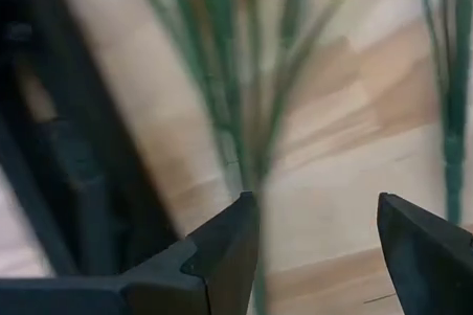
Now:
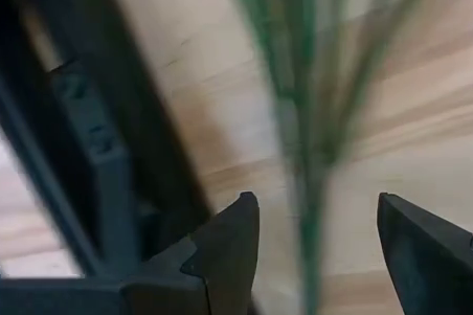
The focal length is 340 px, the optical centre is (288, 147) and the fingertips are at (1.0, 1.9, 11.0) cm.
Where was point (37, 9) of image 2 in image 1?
[36, 75]
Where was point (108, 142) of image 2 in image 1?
[89, 172]
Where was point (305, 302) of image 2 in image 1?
[254, 299]
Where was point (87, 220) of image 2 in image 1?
[71, 242]
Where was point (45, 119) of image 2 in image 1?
[38, 159]
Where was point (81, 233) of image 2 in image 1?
[65, 254]
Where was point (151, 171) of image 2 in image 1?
[123, 193]
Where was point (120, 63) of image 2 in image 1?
[100, 111]
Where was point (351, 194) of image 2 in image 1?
[280, 202]
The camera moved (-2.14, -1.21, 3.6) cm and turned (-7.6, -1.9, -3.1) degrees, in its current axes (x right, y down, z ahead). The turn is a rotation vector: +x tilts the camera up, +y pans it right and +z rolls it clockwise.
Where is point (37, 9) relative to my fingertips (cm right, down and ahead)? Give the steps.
Match in image 1: (36, 75)
Lens distortion: small, but the shift is too small to rely on once the turn is undone
Depth ≈ 11.1 cm
Right of the camera = (x - centre x) × depth / focal length = (37 - 288) × 11.1 / 340 = -8.2 cm
Down from the camera = (y - centre y) × depth / focal length = (9 - 147) × 11.1 / 340 = -4.5 cm
Offset = (right, down, depth) - fingertips = (-8.2, -4.5, 11.1) - (1.0, 1.9, 11.0) = (-9.2, -6.4, 0.1) cm
Would closing now pinch that exact spot? no
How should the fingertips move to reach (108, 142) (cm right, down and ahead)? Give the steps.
Match in image 1: (89, 172)
Lens distortion: small
Corrected for the turn = (89, 172) rotated by (7.6, 1.9, 3.1) degrees = (104, 116)
Disparity in y = 116 - 142 = -26 px
Pixels from centre = 116 - 147 = -31 px
Depth = (focal length × move down - pixels from centre × move ahead) / disparity = (340 × (-1.21) - (-31) × 3.6) / (-26) = (-411.4 - (-111.6)) / (-26) = -299.8 / (-26) = 11.5 cm
Right of the camera = (x - centre x) × depth / focal length = (108 - 288) × 11.5 / 340 = -6.1 cm
Down from the camera = (y - centre y) × depth / focal length = (142 - 147) × 11.5 / 340 = -0.2 cm
Offset = (right, down, depth) - fingertips = (-6.1, -0.2, 11.5) - (1.0, 1.9, 11.0) = (-7.1, -2.1, 0.5) cm
Would closing now pinch that exact spot? no
